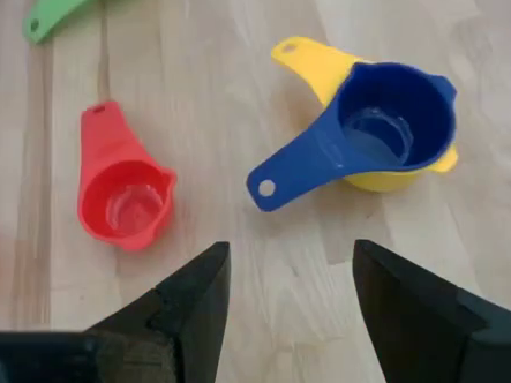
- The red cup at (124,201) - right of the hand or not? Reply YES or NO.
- NO
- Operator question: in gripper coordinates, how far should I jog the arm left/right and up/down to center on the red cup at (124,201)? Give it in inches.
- left by 3.9in, down by 1.6in
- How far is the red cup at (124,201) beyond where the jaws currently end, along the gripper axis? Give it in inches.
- 5.6in
